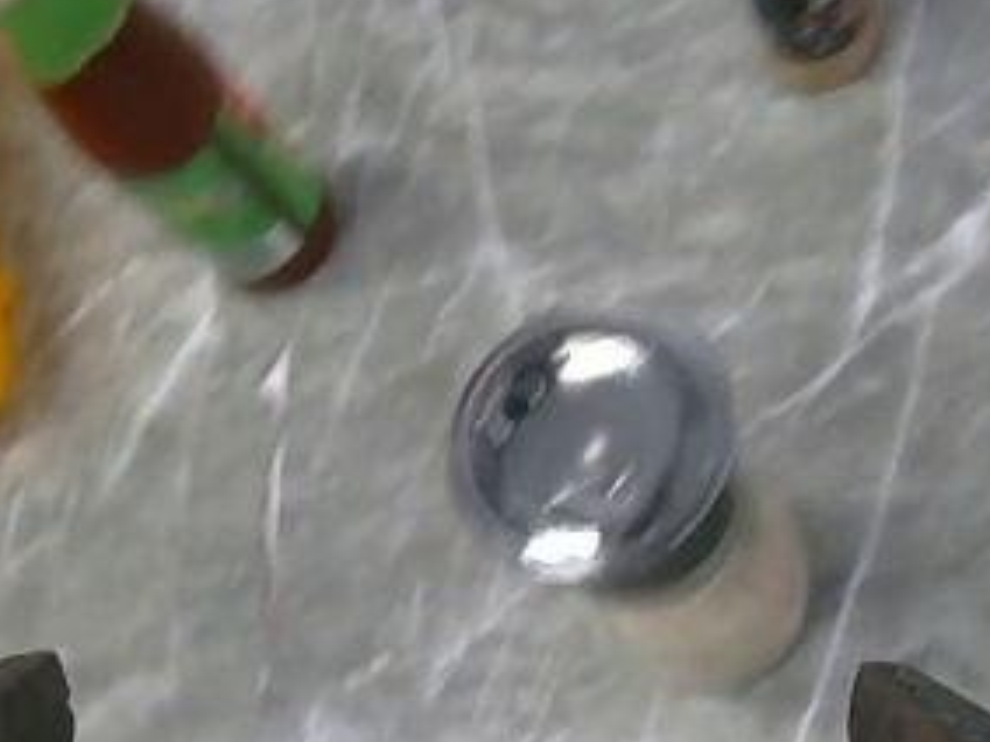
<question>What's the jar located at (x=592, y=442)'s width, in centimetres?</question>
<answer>About 5.1 cm across.</answer>
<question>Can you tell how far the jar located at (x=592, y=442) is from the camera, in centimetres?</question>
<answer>28.9 cm from the camera.</answer>
